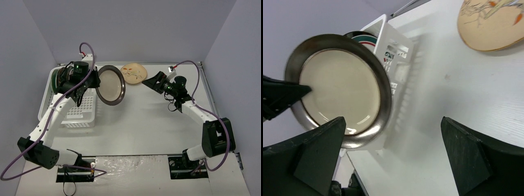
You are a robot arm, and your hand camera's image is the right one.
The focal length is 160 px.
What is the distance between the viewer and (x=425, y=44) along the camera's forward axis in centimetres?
49.6

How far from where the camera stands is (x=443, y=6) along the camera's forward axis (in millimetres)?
471

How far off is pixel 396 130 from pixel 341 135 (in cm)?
37.7

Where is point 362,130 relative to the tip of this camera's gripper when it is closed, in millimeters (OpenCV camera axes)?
(-57, 44, 161)

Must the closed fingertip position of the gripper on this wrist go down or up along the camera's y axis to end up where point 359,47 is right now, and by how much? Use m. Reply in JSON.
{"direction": "up", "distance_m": 0.102}

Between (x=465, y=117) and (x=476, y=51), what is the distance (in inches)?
5.70

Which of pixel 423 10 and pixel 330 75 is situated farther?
pixel 423 10

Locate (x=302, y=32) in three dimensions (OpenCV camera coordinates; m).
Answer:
(-0.375, -0.274, 0.667)

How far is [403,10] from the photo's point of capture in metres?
0.691

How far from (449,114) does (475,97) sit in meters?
0.068

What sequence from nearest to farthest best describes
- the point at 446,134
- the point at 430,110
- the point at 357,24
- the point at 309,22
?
the point at 446,134 → the point at 430,110 → the point at 309,22 → the point at 357,24

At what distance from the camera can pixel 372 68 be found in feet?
0.878

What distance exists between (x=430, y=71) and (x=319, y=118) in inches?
12.00

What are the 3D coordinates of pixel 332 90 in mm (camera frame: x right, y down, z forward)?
(-119, -14, 318)

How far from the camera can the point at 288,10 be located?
0.630 meters

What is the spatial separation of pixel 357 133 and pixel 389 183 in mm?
253

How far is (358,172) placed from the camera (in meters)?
0.654

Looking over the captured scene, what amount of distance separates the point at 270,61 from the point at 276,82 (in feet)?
1.397

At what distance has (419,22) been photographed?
1.834 ft

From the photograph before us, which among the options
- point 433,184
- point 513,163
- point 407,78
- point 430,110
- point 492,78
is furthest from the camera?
point 407,78

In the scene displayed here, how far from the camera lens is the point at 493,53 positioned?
30.9 cm

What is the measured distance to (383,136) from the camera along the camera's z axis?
0.526 meters

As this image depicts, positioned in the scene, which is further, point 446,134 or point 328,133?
point 446,134

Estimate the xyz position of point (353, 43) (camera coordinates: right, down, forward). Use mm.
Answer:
(-63, -87, 260)

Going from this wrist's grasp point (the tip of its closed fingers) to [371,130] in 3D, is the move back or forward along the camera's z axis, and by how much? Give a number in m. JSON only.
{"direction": "forward", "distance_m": 0.155}

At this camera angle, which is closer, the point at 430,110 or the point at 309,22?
the point at 430,110

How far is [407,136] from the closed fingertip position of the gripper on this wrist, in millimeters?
326
